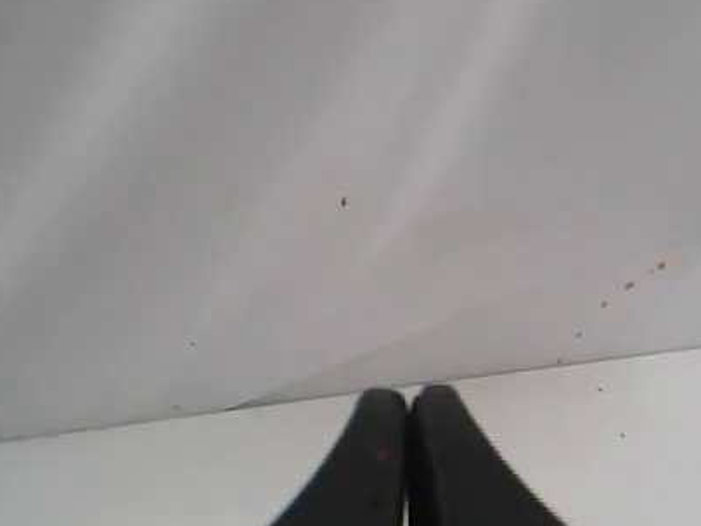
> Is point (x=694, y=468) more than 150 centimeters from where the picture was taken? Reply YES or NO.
NO
